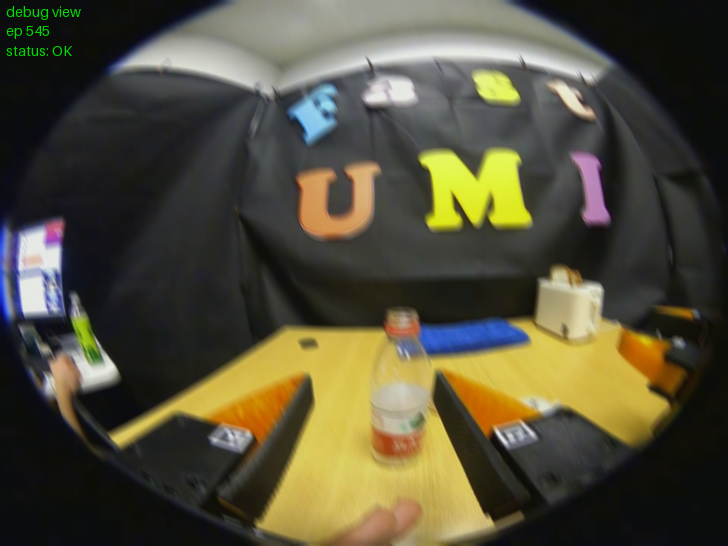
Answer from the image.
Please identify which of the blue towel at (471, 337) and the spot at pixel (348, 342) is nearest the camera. the blue towel at (471, 337)
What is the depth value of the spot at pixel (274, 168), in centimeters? about 81.6 cm
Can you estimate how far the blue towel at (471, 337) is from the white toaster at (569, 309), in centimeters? about 27.3 cm
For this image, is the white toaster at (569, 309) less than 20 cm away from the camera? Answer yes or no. no
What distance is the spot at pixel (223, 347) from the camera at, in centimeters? about 70.7 cm
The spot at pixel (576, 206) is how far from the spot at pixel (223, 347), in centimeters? about 132.0 cm
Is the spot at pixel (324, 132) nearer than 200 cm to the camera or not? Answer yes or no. yes
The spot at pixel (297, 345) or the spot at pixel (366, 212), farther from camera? the spot at pixel (366, 212)
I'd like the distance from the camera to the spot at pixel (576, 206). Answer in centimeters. about 54.1 cm
